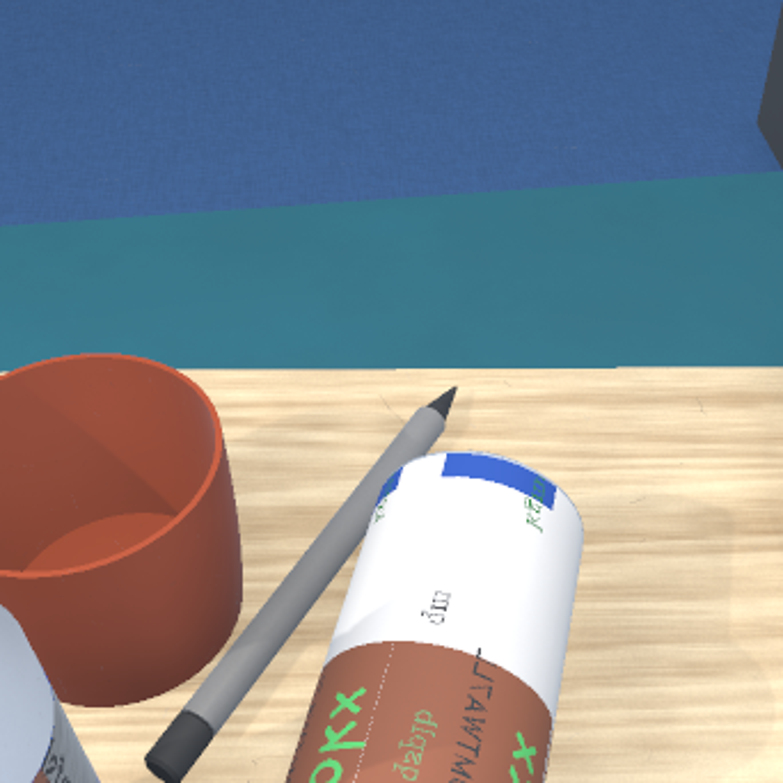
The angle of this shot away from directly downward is 47 deg.
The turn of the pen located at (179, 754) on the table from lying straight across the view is 60 deg.
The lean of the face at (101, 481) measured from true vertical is 6 deg.
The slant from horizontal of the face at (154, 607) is 88 deg.
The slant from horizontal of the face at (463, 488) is 4 deg.
